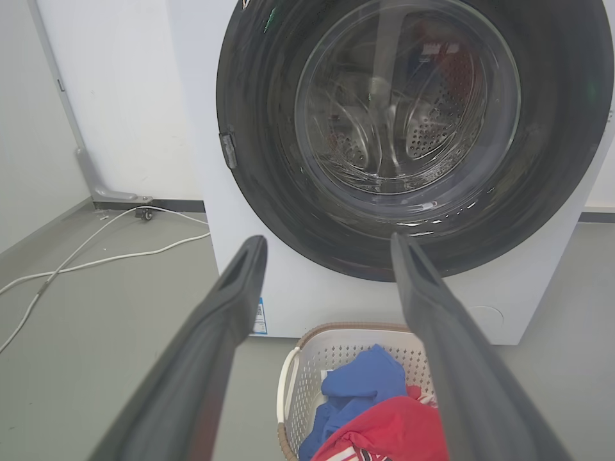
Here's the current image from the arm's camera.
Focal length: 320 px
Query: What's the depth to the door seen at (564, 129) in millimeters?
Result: 351
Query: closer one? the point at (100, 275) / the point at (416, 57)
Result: point at (416, 57)
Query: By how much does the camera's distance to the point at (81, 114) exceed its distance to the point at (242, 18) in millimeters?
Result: 736
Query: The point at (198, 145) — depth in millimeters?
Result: 469
